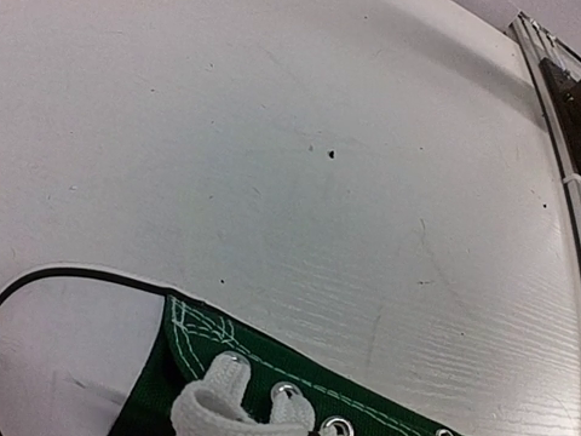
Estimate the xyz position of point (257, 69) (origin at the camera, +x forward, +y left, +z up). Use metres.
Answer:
(0.241, 0.021, 0.091)

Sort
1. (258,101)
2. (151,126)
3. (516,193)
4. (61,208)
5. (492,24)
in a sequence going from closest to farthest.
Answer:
(61,208)
(151,126)
(258,101)
(516,193)
(492,24)

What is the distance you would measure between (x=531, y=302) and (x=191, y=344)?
0.684 ft

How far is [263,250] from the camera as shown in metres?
0.179

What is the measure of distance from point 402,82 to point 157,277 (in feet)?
0.739

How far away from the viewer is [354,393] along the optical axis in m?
0.109

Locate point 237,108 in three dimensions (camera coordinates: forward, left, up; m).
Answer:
(0.218, 0.029, 0.060)

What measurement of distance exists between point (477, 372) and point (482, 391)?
1.0cm

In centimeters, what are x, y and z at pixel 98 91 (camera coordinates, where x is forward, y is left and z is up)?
(19.4, 10.1, 6.7)

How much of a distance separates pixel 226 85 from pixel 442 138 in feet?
0.486

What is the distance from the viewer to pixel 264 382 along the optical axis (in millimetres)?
105

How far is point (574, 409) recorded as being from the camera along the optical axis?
18.8 cm

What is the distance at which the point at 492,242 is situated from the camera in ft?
0.761

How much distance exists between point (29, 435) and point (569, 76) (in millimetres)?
582

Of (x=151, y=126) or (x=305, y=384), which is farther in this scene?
(x=151, y=126)

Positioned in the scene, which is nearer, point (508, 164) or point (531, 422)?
point (531, 422)

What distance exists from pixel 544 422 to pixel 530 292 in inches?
3.17

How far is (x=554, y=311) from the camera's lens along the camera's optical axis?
22.2cm

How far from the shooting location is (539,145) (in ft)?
1.056

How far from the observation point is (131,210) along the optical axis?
0.550 ft

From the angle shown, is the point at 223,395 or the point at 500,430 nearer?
the point at 223,395

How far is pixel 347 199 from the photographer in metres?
0.210

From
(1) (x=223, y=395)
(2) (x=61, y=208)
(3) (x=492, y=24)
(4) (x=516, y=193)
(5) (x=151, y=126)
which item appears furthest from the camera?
(3) (x=492, y=24)
